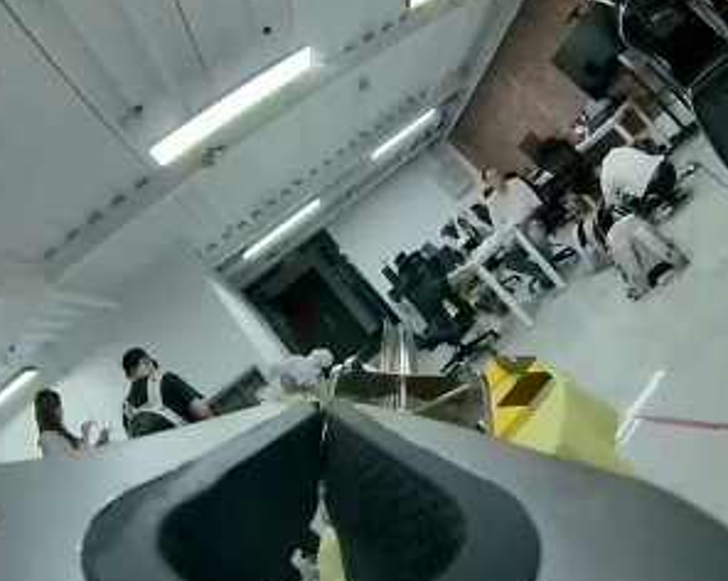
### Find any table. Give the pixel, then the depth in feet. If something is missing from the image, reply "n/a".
(579,427), 1.9 feet

